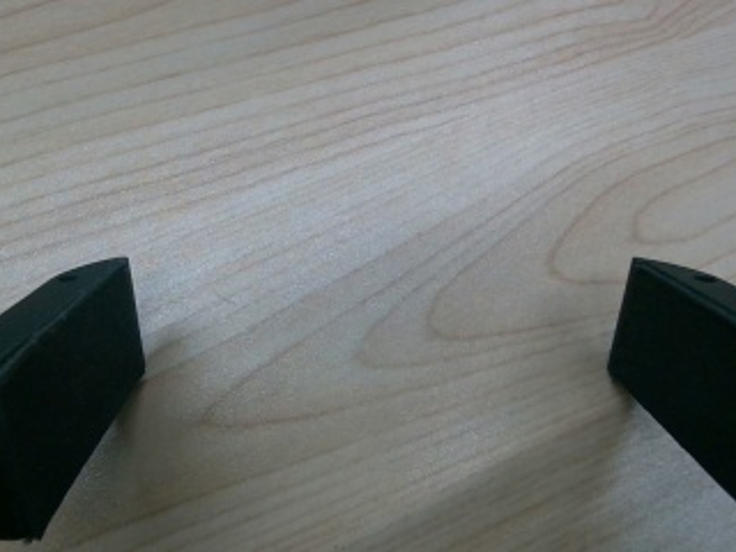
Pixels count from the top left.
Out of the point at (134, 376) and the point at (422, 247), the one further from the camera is the point at (422, 247).
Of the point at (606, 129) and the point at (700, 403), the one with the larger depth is the point at (606, 129).
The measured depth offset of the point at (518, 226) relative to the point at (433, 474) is 1.0 inches.
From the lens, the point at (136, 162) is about 4.9 inches away.
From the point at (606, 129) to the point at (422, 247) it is 2.5 inches.
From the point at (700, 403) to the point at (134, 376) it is 3.9 inches.
